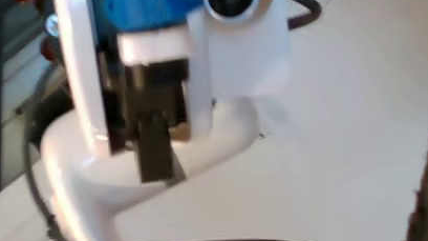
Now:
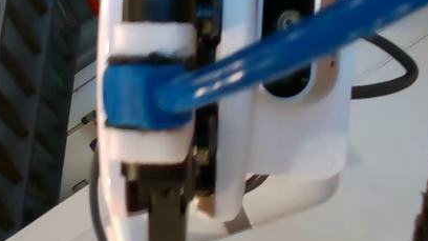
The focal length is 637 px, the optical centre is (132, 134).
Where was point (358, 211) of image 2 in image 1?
[290, 161]
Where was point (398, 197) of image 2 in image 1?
[325, 144]
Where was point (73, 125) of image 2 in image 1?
[7, 117]
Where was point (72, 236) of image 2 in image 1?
[21, 218]
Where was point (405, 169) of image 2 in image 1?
[329, 117]
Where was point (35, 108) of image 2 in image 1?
out of view
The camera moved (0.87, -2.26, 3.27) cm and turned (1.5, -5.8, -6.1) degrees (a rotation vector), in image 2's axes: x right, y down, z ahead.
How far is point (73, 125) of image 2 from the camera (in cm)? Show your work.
In image 1: (7, 117)
Lens distortion: small
With the camera's turn undone = (7, 117) rotated by (-1.5, 5.8, 6.1) degrees = (74, 124)
Shift in x = 74 - 73 = 1 px, too small to triangulate
Estimated depth ≈ 446.1 cm
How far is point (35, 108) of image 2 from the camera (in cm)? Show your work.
In image 1: out of view, so can't triangulate
Estimated depth ≈ 392.9 cm
